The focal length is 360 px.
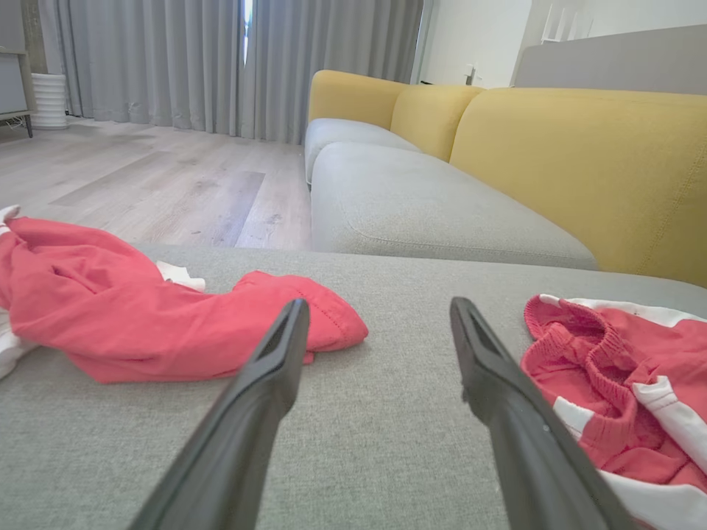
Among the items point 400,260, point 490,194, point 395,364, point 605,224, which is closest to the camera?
point 395,364

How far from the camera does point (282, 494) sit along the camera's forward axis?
0.163 m

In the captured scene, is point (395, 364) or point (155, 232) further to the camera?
point (155, 232)

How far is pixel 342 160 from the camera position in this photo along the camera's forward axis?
1.150 meters

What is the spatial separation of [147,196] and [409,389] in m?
1.707

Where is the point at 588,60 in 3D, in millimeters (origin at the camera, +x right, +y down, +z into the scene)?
(855, -749, 1264)

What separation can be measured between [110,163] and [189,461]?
2394mm

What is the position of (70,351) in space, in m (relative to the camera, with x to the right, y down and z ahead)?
(-0.154, 0.047, 0.199)

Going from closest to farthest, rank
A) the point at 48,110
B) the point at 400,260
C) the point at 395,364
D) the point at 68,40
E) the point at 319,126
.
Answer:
the point at 395,364 → the point at 400,260 → the point at 319,126 → the point at 48,110 → the point at 68,40

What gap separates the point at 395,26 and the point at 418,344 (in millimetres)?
3613

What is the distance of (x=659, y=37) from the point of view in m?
0.987

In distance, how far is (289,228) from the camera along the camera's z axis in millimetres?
1497

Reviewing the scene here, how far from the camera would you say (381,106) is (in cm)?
260.6

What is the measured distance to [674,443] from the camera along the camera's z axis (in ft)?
0.611

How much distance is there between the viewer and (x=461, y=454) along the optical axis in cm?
19.0

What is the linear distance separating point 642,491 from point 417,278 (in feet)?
0.803

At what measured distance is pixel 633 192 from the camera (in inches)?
27.53

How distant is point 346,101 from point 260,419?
278.3 centimetres

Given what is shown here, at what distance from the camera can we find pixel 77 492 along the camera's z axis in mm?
154

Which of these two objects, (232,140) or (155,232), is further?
(232,140)

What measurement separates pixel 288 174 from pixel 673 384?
7.552ft

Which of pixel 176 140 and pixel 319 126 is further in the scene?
pixel 176 140

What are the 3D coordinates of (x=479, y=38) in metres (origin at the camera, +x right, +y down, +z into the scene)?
(0.726, -1.310, 2.065)
